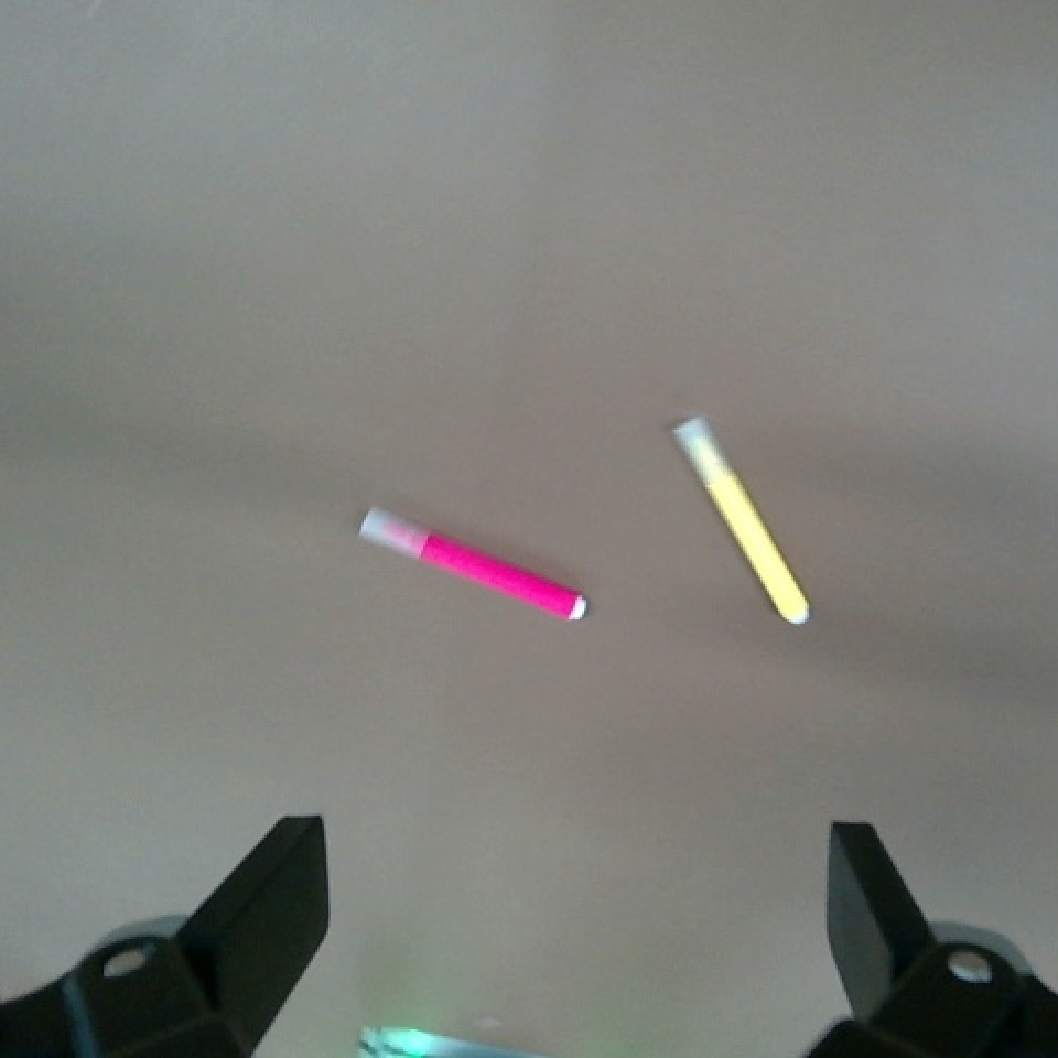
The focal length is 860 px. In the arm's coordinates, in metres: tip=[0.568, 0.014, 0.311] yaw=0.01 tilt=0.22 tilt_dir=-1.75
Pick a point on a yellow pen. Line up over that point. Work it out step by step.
Yellow pen: at (693, 435)
Going straight down, the gripper lands at: (640, 449)
Gap right in the image ≈ 0.028 m
Gap up in the image ≈ 0.009 m
Image right, in the arm's axes = (cos(yaw), sin(yaw)) = (cos(0.01), sin(0.01)) = (1.000, 0.010)
Image up, in the arm's axes = (-sin(yaw), cos(yaw)) = (-0.010, 1.000)
Move = gap right × image right + gap up × image up = 0.028 × (1.000, 0.010) + 0.009 × (-0.010, 1.000) = (0.028, 0.009) m
Goal = tip + move = (0.568, 0.014) + (0.028, 0.009) = (0.596, 0.023) m
Distance to move = √(0.028² + 0.009²) = 0.029 m
Lined up before the move (within 0.02 m)? 0.029 ≥ 0.02, so no
